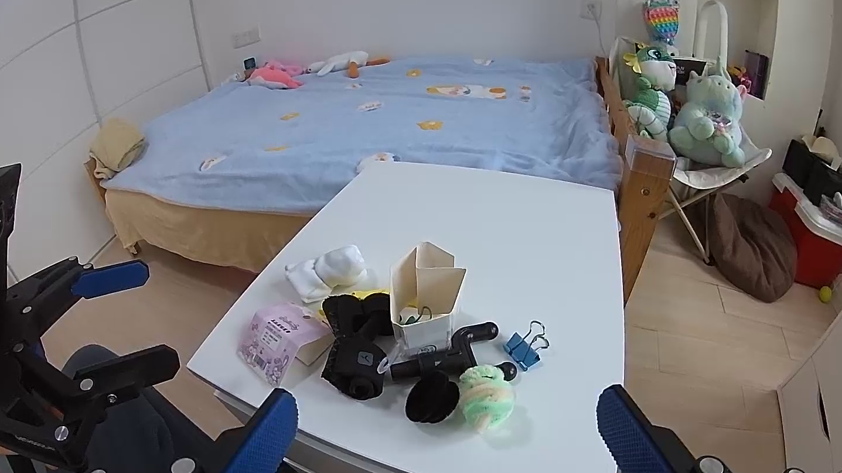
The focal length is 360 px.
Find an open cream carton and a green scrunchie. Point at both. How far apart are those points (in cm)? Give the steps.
Open cream carton: at (425, 300), depth: about 23.8 cm
Green scrunchie: at (487, 398), depth: about 19.3 cm
Offset in the image plane: about 6.5 cm
Depth offset = 23.8 - 19.3 = 4.5 cm
Total distance = sqrt(offset in the image plane^2 + depth offset^2) = sqrt(6.5^2 + 4.5^2) = 7.9 cm
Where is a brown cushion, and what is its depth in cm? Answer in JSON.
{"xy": [749, 247], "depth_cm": 92.2}
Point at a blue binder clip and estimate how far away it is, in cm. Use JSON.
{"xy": [526, 346], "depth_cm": 24.6}
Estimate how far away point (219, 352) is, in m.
0.266
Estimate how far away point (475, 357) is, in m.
0.256
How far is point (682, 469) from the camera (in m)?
0.062
